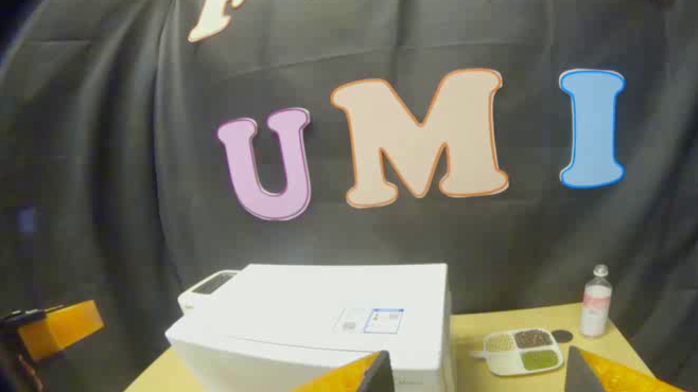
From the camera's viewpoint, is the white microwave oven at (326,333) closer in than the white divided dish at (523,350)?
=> yes
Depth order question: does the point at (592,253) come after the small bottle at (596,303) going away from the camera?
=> yes
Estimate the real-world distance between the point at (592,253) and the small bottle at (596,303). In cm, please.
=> 17 cm
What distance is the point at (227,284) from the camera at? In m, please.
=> 0.63 m
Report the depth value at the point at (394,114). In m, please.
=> 0.71 m
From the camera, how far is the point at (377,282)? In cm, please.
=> 56 cm
